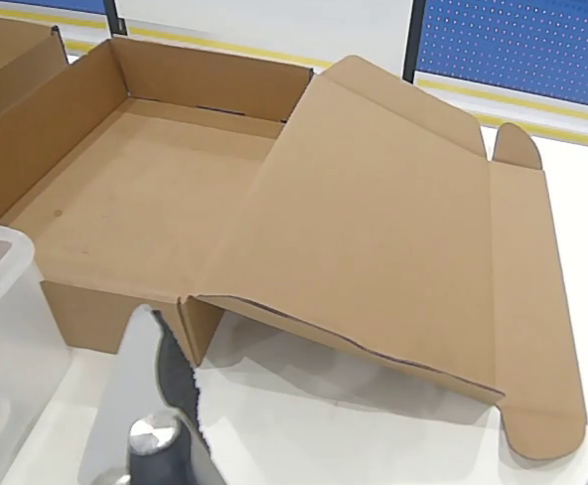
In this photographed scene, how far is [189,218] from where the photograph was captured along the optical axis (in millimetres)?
437

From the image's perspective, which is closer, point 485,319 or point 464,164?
point 485,319

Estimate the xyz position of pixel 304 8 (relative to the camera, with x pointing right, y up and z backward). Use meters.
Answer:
(0.055, 1.093, -2.356)

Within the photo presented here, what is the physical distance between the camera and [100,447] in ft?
0.303

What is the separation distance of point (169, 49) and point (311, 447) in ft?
1.444

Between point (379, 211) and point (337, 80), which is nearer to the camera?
point (379, 211)

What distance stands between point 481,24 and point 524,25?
0.199 m

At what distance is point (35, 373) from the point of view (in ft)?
1.002

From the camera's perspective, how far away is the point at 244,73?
542 millimetres

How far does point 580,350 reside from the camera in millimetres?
321

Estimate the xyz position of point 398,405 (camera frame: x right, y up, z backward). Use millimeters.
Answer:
(67, -107, -299)

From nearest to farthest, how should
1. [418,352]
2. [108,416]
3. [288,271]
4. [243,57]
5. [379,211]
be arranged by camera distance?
[108,416] < [418,352] < [288,271] < [379,211] < [243,57]

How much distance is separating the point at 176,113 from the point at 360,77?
0.663 ft

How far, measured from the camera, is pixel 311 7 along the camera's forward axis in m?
2.346

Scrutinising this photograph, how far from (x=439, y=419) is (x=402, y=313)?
7.3cm

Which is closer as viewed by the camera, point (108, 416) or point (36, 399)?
point (108, 416)

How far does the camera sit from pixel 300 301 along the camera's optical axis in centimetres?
29.2

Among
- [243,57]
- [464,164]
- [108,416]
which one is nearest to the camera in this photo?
[108,416]

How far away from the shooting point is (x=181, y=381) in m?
0.109

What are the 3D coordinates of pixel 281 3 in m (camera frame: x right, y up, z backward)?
(-0.050, 1.117, -2.383)

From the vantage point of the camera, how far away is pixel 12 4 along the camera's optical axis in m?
2.816

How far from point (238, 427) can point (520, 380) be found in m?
0.189

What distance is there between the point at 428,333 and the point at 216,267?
13.8cm
